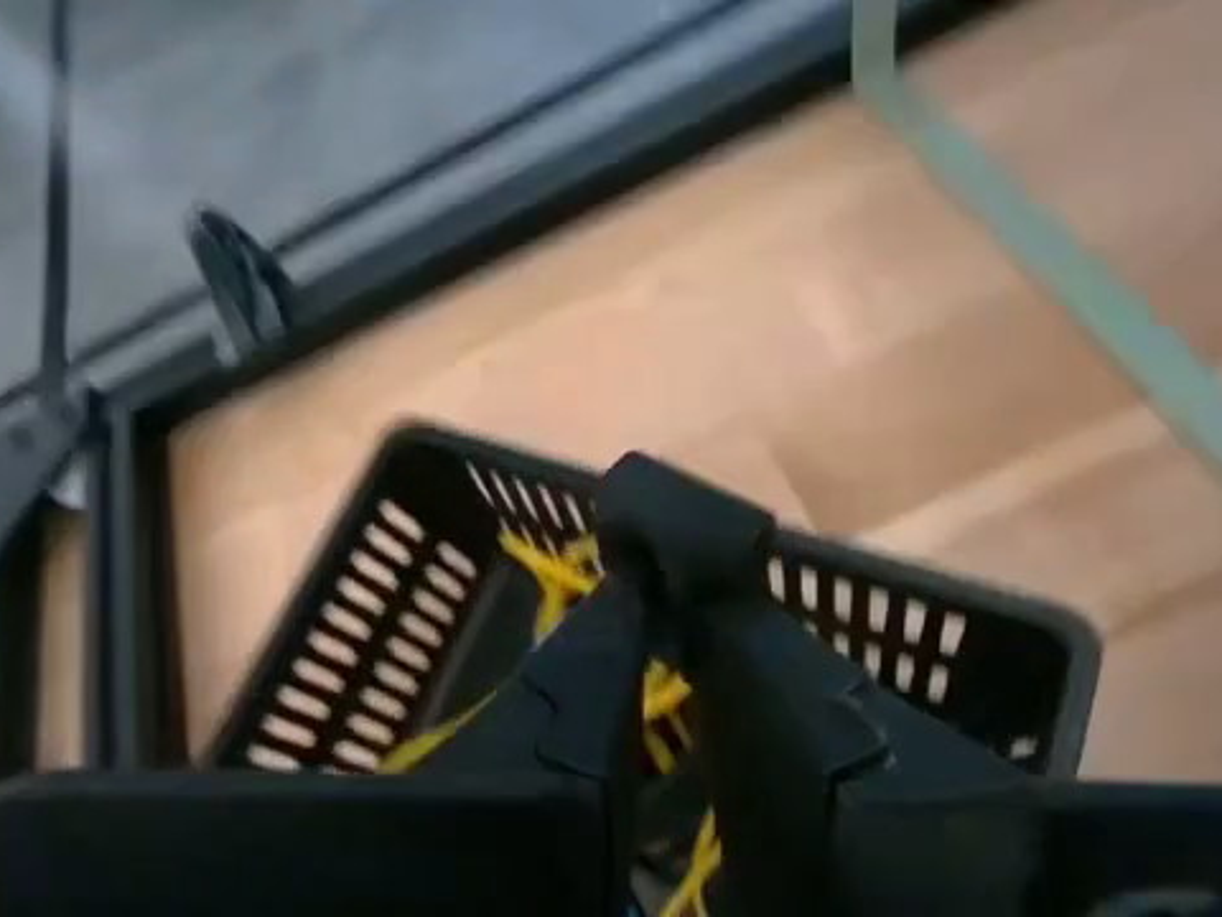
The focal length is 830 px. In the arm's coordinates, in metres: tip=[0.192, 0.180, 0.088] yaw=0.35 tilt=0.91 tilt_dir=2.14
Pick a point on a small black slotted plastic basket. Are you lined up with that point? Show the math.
Small black slotted plastic basket: pixel (406, 627)
Where the gripper would land if it went straight down: (744, 758)
Gap right in the image ≈ -0.082 m
Gap up in the image ≈ 0.033 m
Image right, in the arm's axes = (cos(yaw), sin(yaw)) = (cos(0.35), sin(0.35)) = (0.939, 0.343)
Image up, in the arm's axes = (-sin(yaw), cos(yaw)) = (-0.343, 0.939)
Move = gap right · image right + gap up · image up = -0.082 · (0.939, 0.343) + 0.033 · (-0.343, 0.939) = (-0.088, 0.003) m
Goal = tip + move = (0.192, 0.180) + (-0.088, 0.003) = (0.104, 0.183) m
Length of the move = √((-0.088)² + 0.003²) = 0.088 m
Lined up (within 0.02 m)? 0.088 ≥ 0.02, so no
